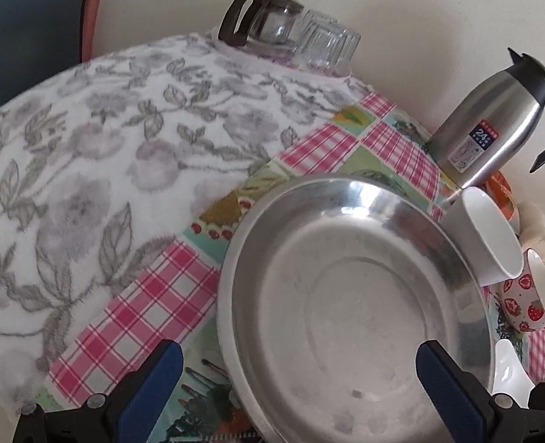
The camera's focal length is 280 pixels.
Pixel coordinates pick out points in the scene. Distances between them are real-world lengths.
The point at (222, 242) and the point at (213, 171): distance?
About 70 millimetres.
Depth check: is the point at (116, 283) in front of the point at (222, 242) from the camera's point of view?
Yes.
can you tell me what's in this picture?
a big, empty round steel dish sits on a patchwork runner over a grey floral tablecloth, with a thermos, cups and glassware around it and dark gripper fingers at the bottom.
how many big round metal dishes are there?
just one
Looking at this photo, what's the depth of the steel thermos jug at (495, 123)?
About 298 millimetres.
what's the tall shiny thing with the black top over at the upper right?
a steel thermos jug
